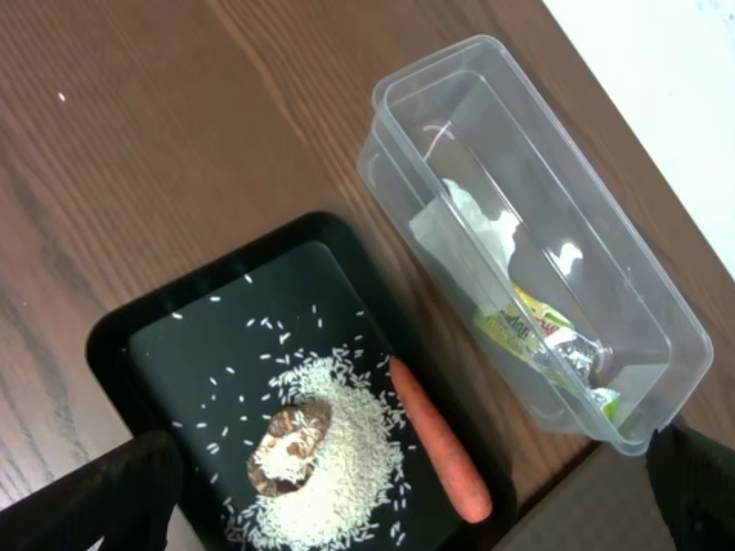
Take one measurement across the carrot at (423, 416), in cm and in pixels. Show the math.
Real size ≈ 13.5 cm
Opposite edges: (391, 359), (483, 519)
Size in the image = √((483 − 391)² + (519 − 359)²) = 185 px
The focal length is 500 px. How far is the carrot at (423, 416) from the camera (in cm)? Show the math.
Distance = focal length × real size ÷ size in the image = 500 × 13.5 ÷ 185 = 36.5 cm
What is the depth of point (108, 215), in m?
0.35
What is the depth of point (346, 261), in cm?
40.0
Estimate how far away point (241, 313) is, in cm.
36.5
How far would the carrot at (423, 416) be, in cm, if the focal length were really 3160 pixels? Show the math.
Distance = focal length × real size ÷ size in the image = 3160 × 13.5 ÷ 185 = 230.6 cm
